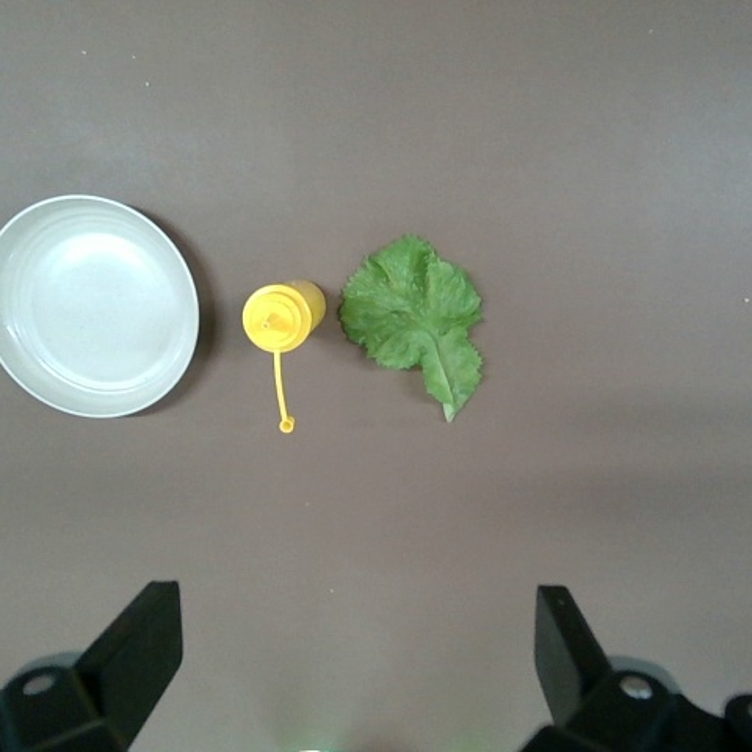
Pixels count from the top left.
Is the leaf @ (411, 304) beyond a 900 mm straight-line reach from the fingertips of the gripper?
No
Someone wants to drag the yellow squeeze bottle to the leaf. Do they drag it right or left in the picture?
Right
In the direction the gripper is pointing, would moving 600 mm leave the fingertips short of the yellow squeeze bottle?
No
